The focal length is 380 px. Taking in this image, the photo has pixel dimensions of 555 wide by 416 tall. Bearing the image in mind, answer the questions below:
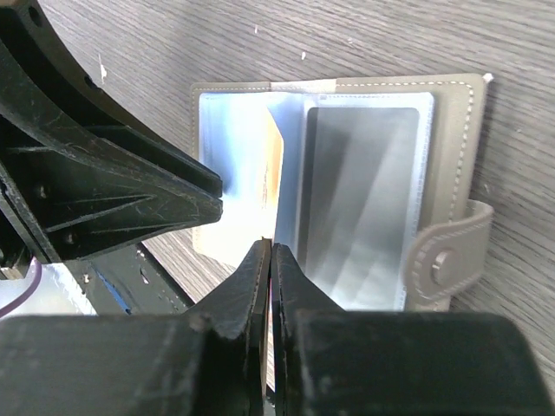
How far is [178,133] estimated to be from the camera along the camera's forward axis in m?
0.245

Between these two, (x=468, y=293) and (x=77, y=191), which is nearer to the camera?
(x=468, y=293)

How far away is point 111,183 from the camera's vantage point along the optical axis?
0.541ft

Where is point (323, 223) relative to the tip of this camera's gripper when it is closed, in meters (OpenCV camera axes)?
(0.023, -0.011, 0.017)

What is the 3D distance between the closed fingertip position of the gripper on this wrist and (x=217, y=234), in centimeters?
6.2

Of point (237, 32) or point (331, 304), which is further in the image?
point (237, 32)

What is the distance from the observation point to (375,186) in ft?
0.485

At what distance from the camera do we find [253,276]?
10.5cm

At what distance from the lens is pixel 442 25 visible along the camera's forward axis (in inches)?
5.39

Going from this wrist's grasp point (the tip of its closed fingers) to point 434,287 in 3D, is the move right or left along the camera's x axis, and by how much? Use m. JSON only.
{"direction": "right", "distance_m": 0.055}

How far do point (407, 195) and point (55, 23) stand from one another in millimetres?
368

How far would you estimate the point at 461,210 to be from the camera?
0.418ft

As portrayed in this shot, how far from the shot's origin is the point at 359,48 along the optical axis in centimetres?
15.8

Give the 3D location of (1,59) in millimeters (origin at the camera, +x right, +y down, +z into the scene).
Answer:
(-91, -49, 122)

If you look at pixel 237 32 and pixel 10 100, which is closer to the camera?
pixel 10 100

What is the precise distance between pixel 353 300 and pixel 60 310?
0.383 m

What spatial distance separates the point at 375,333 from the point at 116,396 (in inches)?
0.87

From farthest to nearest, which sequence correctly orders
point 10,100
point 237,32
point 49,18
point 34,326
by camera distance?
point 49,18
point 237,32
point 10,100
point 34,326

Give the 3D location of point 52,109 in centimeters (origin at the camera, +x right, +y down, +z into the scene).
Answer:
(-8.4, -3.7, 13.9)

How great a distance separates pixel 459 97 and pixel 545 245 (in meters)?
0.058

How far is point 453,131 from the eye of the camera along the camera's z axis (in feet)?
0.421

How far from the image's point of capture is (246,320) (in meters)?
0.074

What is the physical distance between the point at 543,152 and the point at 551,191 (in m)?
0.013

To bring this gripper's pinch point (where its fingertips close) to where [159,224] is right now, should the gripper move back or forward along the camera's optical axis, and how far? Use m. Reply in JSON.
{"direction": "forward", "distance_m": 0.038}

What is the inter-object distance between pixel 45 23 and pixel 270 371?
0.537 feet

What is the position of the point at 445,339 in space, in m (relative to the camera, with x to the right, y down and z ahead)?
(0.015, 0.012, 0.033)

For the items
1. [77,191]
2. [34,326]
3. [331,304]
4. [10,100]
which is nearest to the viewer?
[34,326]
